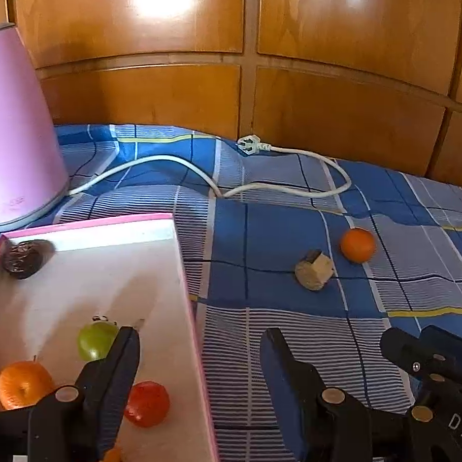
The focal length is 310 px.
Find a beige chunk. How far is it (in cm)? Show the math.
Pixel: (313, 270)
Opposite edges: (300, 285), (329, 256)
Size in pixels = sqrt((329 - 300)^2 + (285 - 256)^2) = 41 px
Physical size: about 3.8 cm
Distance = focal length * physical size / size in pixels = 310 * 3.8 / 41 = 28.7 cm
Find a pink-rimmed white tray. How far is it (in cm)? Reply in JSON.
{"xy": [95, 227], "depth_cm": 29.4}
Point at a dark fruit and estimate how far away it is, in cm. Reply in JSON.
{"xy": [23, 258], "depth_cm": 26.7}
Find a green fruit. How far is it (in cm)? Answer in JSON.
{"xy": [95, 339], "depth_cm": 19.6}
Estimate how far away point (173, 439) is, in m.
0.17
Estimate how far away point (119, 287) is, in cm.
26.8
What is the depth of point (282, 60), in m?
0.40
